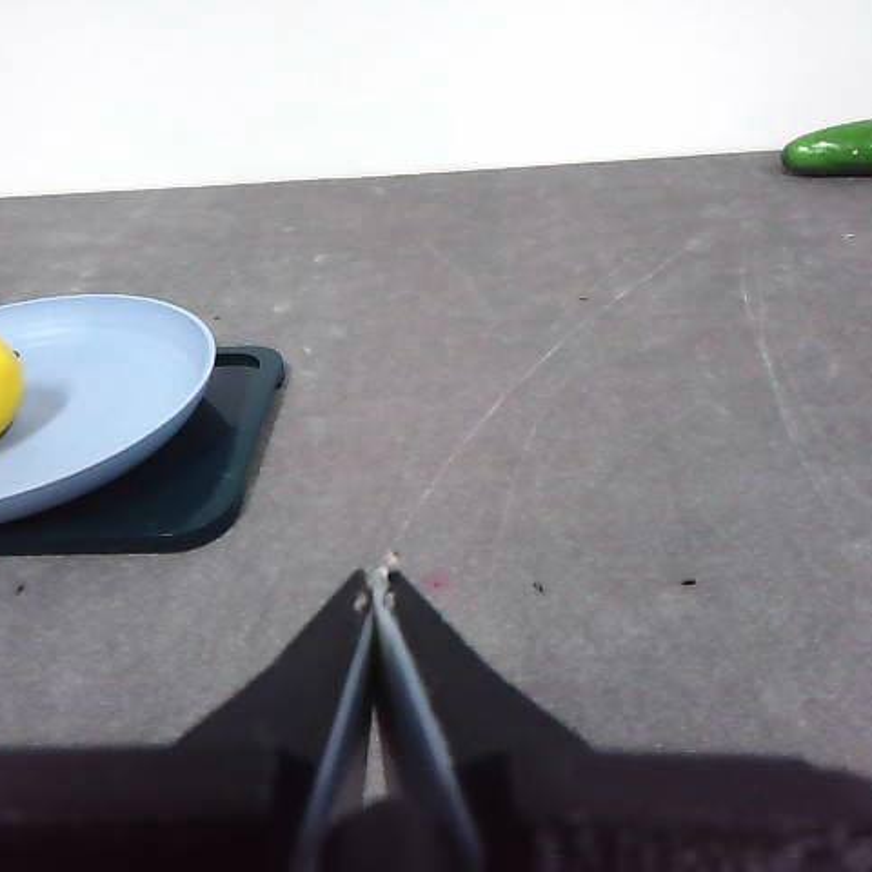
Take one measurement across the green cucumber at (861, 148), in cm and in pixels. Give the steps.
Actual span ~ 4.3 cm
Endpoints: (861, 121), (862, 176)
Span in pixels = sqrt((862 - 861)**2 + (176 - 121)**2) = 55 px
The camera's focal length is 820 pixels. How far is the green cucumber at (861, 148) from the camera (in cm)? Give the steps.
Distance from the camera = focal length * actual span / span in pixels = 820 * 4.3 / 55 = 64.1 cm
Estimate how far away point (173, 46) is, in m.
0.703
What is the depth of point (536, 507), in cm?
33.7
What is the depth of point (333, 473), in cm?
36.8
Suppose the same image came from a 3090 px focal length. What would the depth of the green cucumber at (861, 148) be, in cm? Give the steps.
Distance from the camera = focal length * actual span / span in pixels = 3090 * 4.3 / 55 = 241.6 cm
